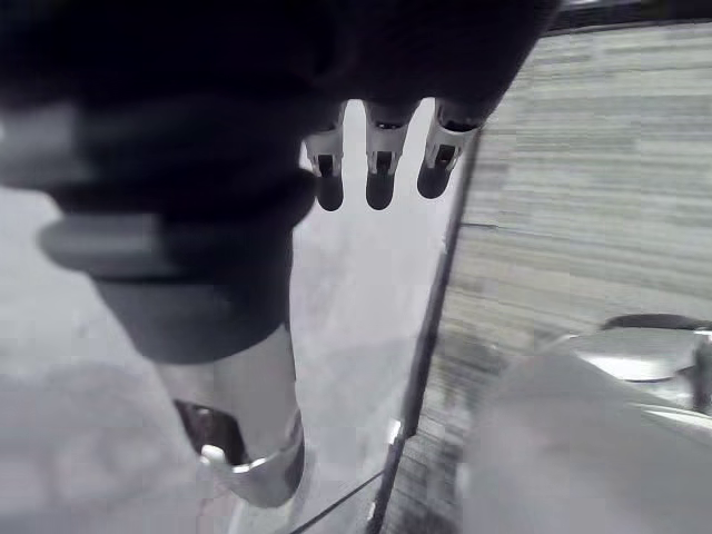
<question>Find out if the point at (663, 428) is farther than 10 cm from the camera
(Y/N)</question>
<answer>Y</answer>
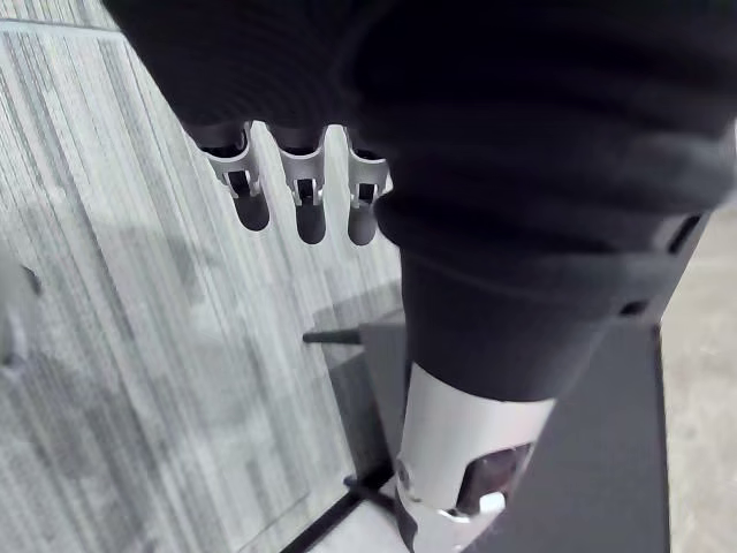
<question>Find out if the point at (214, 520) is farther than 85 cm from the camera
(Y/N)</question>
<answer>N</answer>
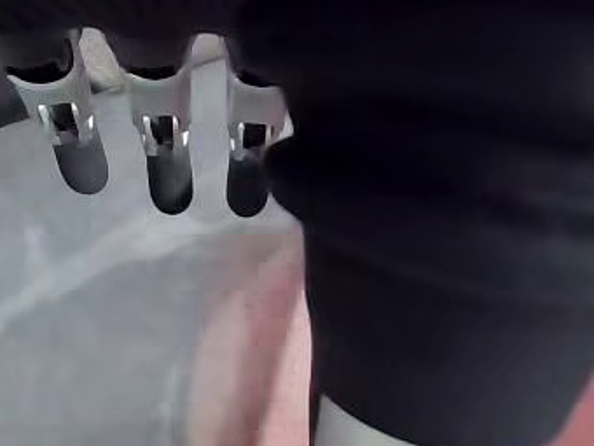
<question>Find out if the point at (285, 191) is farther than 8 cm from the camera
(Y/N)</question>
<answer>N</answer>
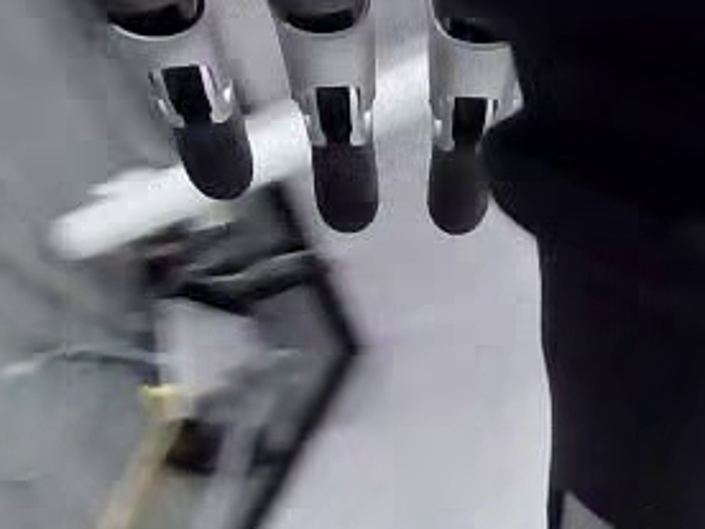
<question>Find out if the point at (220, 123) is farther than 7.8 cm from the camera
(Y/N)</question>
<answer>Y</answer>
